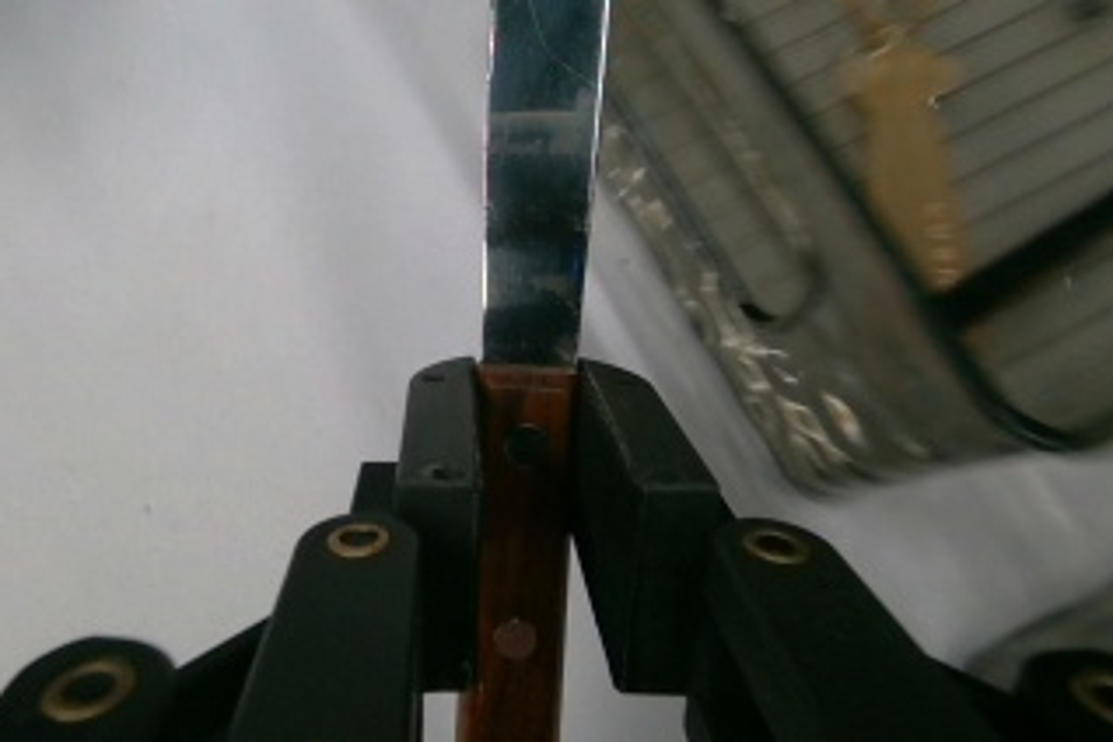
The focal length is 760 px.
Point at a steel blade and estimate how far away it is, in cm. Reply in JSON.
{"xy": [547, 40], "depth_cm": 7.8}
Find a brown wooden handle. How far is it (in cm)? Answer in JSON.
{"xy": [526, 393], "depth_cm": 8.9}
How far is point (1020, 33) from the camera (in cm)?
18.8
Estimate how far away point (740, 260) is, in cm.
13.7
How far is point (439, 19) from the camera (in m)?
0.203
